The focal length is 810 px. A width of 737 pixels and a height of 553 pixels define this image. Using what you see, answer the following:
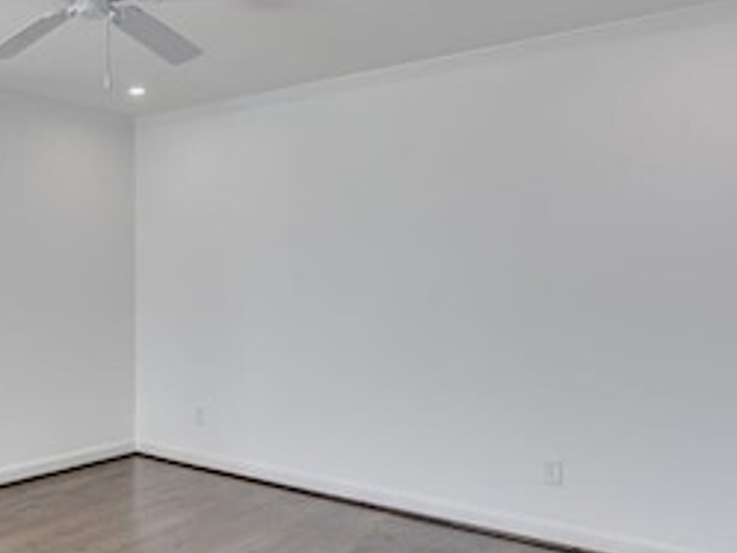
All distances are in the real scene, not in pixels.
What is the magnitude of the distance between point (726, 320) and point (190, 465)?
3.30 meters

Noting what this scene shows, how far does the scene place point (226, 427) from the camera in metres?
5.48

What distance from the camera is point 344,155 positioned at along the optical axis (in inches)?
199

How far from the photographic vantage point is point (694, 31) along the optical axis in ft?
13.8

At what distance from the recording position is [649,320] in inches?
168

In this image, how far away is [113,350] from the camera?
5.67 metres

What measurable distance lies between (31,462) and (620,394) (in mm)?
3459

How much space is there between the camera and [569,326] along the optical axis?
4456mm

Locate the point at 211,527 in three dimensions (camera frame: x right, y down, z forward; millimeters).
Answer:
(-852, 1353, 4283)

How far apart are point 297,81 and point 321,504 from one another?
2540mm

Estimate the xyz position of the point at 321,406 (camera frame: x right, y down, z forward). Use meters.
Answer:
(-0.33, 0.81, 5.13)

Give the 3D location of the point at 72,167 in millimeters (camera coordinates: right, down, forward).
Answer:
(-2041, -766, 5320)

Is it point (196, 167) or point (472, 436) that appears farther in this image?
point (196, 167)

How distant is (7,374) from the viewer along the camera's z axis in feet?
15.8

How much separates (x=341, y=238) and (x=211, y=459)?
5.94 feet

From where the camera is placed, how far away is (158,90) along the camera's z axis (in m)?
4.98

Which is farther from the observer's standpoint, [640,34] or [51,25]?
[640,34]

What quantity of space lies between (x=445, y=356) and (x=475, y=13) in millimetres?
1814

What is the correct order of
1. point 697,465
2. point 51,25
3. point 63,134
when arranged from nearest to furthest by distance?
point 51,25 → point 697,465 → point 63,134

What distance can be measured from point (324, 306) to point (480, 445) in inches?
47.4

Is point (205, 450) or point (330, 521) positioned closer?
point (330, 521)

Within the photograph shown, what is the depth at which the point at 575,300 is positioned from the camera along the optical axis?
4.44 metres

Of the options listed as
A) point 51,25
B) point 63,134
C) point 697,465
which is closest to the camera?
point 51,25
